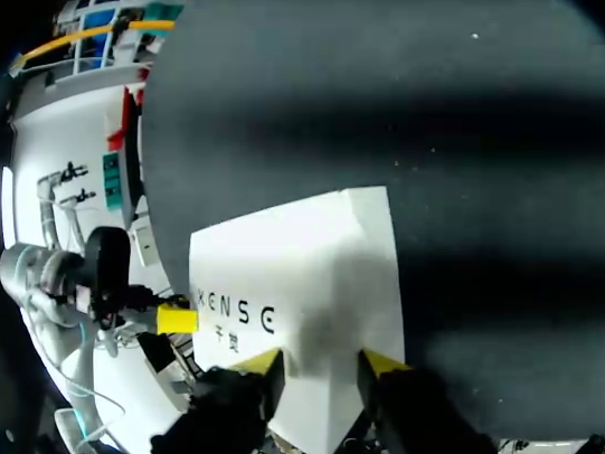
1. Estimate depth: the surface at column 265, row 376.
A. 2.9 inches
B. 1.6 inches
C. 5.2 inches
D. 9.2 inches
A. 2.9 inches
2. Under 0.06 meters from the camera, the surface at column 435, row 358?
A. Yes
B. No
B. No
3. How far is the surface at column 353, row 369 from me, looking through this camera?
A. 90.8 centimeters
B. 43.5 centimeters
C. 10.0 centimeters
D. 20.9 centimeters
C. 10.0 centimeters
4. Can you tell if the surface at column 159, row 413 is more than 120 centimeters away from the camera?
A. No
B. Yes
B. Yes
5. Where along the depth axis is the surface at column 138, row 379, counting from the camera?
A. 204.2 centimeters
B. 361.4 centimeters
A. 204.2 centimeters
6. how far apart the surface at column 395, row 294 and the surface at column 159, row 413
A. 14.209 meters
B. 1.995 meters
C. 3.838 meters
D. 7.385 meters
C. 3.838 meters
